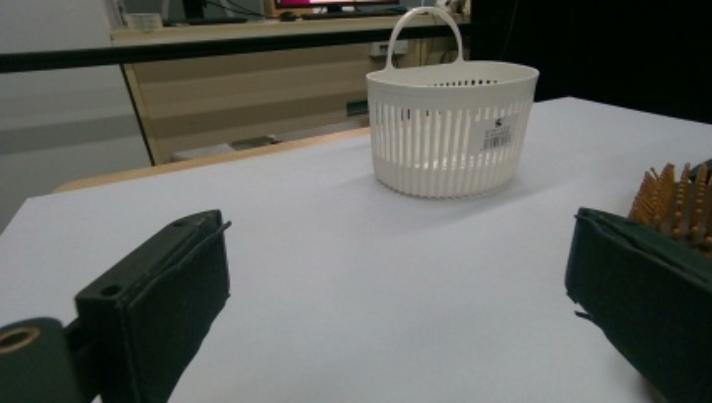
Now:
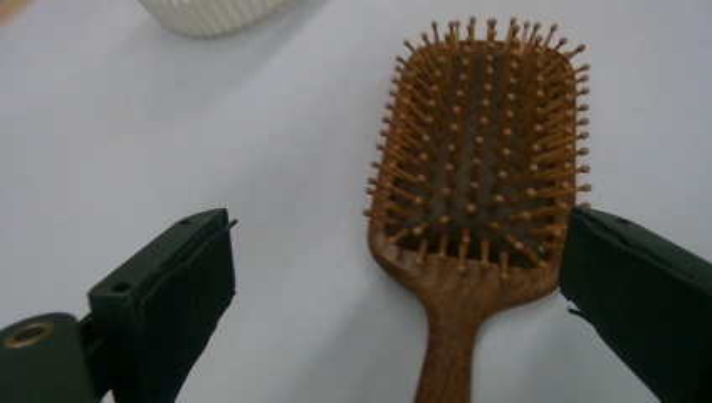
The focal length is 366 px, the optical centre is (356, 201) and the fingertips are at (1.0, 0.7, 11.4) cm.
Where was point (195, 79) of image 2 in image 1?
[396, 215]
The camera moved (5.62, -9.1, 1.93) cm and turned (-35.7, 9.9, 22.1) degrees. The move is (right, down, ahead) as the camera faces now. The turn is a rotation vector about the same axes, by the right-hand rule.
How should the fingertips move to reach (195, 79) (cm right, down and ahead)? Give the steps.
Same point in image 1: (396, 215)
Lens distortion: small
Corrected for the turn = (396, 215) rotated by (35.7, -9.9, -22.1) degrees = (285, -42)
Shift in y = -42 - 79 = -121 px
Pixels from centre = -42 - 201 = -243 px
Depth = (focal length * move down - pixels from centre * move ahead) / shift = (366 * (-9.1) - (-243) * 1.93) / (-121) = (-3330.6 - (-468.99)) / (-121) = -2861.61 / (-121) = 23.6 cm
Right of the camera = (x - centre x) * depth / focal length = (195 - 356) * 23.6 / 366 = -10.4 cm
Down from the camera = (y - centre y) * depth / focal length = (79 - 201) * 23.6 / 366 = -7.9 cm
From the fingertips = (right, down, depth) - fingertips = (-10.4, -7.9, 23.6) - (1.0, 0.7, 11.4) = (-11.4, -8.6, 12.2) cm
Between the fingers? no
